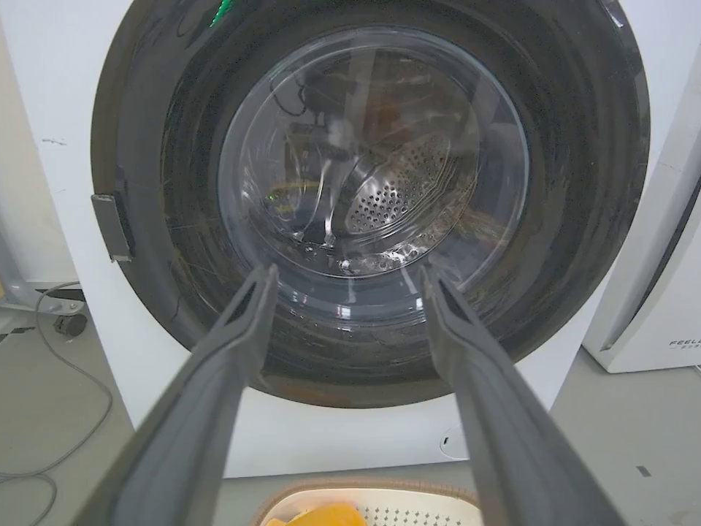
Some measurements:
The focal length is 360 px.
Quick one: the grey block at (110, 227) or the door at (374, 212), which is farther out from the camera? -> Between the door at (374, 212) and the grey block at (110, 227), the more distant from the lens is the door.
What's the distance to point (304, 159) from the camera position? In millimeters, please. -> Point (304, 159) has a depth from the camera of 364 mm.
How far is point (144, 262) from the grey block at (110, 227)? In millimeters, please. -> The estimated distance from the grey block at (110, 227) to point (144, 262) is 43 mm.
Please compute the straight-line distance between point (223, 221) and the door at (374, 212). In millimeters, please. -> In the real scene, point (223, 221) and the door at (374, 212) are separated by 163 mm, point to point.
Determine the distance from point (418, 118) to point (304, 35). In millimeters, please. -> distance from point (418, 118) to point (304, 35) is roughly 134 mm
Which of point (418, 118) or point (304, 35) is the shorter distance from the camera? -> Measured from the camera, the closer of point (418, 118) and point (304, 35) is point (304, 35).
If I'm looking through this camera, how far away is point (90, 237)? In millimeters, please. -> The depth of point (90, 237) is 346 mm.
